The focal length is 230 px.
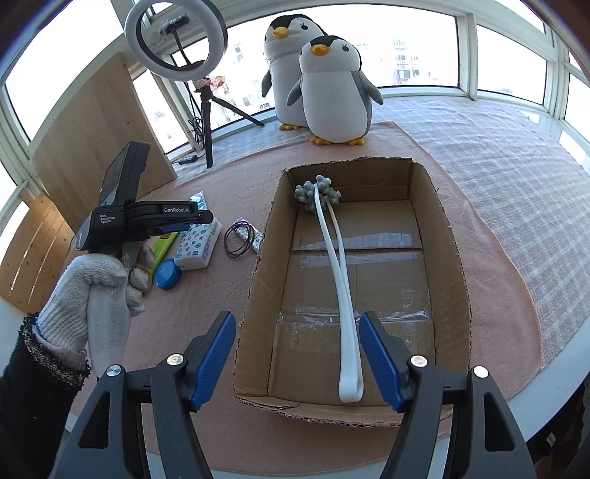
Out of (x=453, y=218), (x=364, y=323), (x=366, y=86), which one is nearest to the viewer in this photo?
(x=364, y=323)

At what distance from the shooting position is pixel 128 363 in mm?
242

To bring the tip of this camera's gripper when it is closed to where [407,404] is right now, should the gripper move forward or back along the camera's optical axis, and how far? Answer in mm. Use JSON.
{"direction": "back", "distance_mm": 71}

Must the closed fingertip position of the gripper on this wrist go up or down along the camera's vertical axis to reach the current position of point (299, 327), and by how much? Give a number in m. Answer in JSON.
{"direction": "down", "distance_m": 0.033}

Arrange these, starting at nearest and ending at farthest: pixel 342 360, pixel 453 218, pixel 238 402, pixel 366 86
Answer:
pixel 342 360 → pixel 238 402 → pixel 453 218 → pixel 366 86

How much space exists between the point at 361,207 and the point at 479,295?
0.597 ft

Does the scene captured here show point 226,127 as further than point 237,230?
Yes

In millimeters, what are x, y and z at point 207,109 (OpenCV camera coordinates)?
(-203, -336, 412)

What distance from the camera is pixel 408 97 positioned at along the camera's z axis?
0.490m

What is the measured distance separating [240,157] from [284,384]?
45.2 cm

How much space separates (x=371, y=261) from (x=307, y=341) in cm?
10.8

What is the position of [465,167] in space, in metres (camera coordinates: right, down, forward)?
(0.288, -0.152, 0.288)

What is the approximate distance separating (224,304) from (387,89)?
27.96 inches

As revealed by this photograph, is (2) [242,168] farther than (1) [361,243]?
Yes

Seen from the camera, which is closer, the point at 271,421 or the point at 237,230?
the point at 271,421

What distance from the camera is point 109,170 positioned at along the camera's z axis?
18.6cm

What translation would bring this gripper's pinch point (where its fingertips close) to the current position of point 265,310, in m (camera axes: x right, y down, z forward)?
(-0.029, 0.013, 0.075)

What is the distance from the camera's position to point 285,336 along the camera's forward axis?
21.6 cm

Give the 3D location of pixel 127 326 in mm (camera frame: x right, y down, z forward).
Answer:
(-167, 70, 173)

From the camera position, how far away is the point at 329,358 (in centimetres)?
19.4

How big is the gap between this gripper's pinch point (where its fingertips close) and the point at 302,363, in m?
0.093

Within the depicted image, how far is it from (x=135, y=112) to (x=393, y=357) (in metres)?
0.638

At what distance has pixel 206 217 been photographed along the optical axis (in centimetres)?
28.4

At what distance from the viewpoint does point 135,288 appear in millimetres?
187

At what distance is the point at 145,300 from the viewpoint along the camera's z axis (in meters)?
0.300

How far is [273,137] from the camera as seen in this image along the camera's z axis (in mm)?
479

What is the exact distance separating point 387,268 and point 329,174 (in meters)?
0.132
